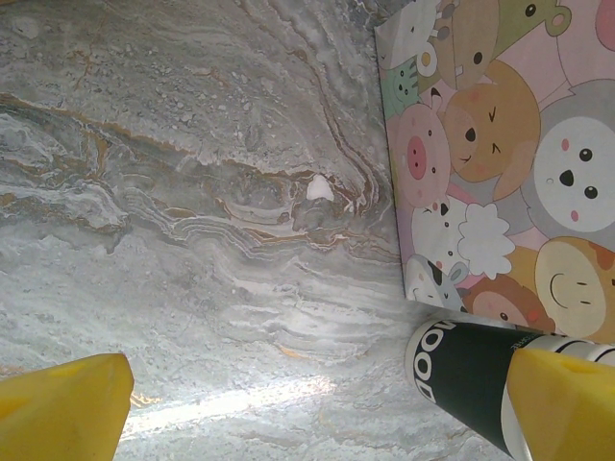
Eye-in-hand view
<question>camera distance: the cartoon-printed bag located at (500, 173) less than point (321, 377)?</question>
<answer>yes</answer>
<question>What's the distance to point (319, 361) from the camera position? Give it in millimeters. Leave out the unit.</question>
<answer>264</answer>
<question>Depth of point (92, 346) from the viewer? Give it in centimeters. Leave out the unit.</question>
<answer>19.8</answer>
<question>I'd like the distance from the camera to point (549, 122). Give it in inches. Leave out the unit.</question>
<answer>6.6</answer>
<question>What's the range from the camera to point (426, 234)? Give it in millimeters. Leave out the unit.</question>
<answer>259</answer>
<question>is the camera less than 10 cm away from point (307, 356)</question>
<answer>no</answer>
